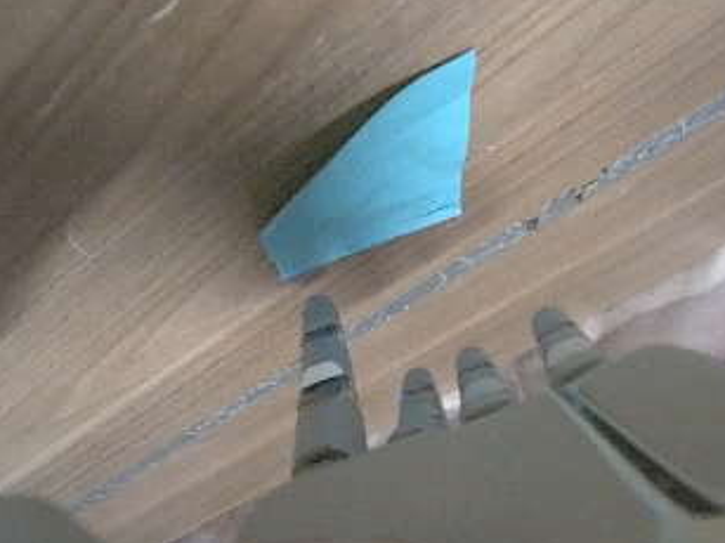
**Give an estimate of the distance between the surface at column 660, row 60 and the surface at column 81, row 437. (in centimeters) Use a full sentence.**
From the surface at column 660, row 60 to the surface at column 81, row 437 it is 30.0 cm.

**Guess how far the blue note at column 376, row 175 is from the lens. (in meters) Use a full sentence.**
The blue note at column 376, row 175 sits 0.177 m from the camera.

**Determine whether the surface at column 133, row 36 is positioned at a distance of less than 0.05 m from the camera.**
nope

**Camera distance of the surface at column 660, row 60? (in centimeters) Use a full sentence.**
In this image, the depth of the surface at column 660, row 60 is roughly 19.3 cm.

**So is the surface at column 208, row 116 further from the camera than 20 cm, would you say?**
nope

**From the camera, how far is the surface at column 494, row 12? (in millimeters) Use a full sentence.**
Measured from the camera, the surface at column 494, row 12 is 145 mm away.

